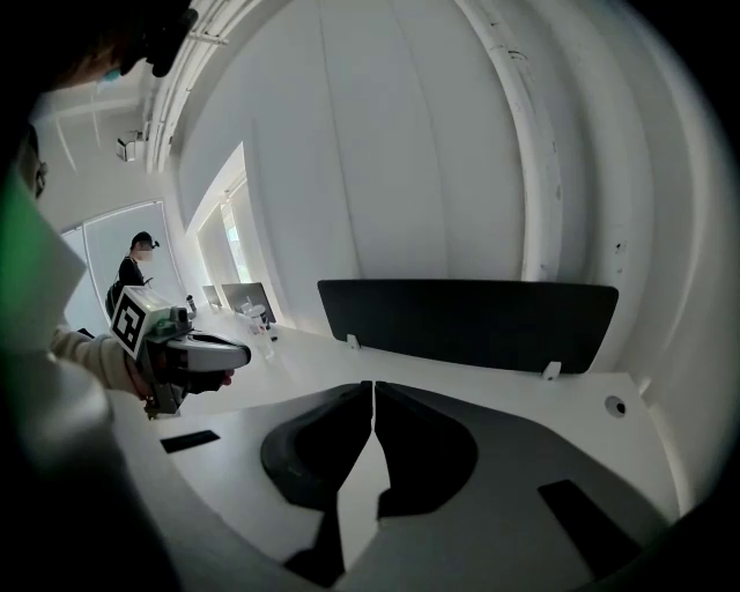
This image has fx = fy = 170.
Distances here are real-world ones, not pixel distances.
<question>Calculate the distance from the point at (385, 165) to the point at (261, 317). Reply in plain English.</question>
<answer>distance from the point at (385, 165) to the point at (261, 317) is roughly 826 millimetres</answer>
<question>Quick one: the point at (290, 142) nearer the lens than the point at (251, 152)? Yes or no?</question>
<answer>yes</answer>
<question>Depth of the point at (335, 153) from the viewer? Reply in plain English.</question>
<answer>The camera depth at the point at (335, 153) is 475 millimetres.</answer>
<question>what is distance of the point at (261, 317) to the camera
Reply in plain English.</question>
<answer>From the viewpoint of this photo, the point at (261, 317) is 768 millimetres away.</answer>
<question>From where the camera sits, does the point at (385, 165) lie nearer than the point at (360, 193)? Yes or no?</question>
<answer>yes</answer>
